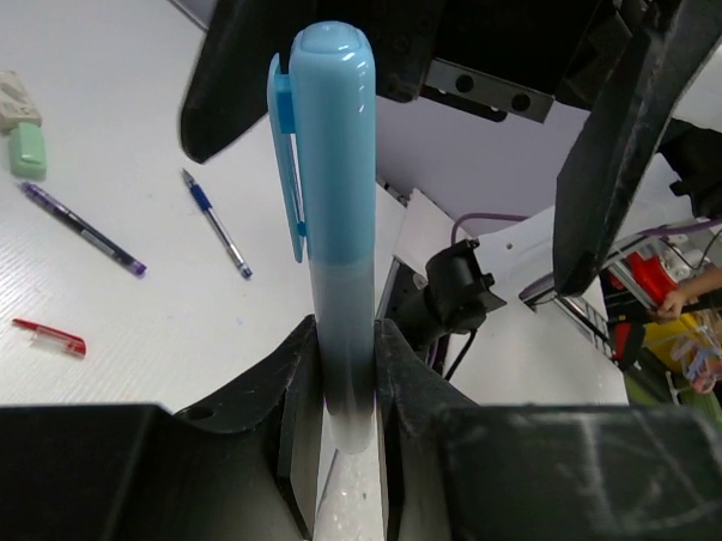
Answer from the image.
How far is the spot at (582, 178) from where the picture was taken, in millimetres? 106 millimetres
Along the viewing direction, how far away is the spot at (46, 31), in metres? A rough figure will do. 0.48 metres
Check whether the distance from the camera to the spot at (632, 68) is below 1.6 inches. no
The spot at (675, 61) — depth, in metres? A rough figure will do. 0.10 metres
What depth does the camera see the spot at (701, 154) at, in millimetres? 387 millimetres
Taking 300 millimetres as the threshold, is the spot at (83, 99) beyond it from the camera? yes
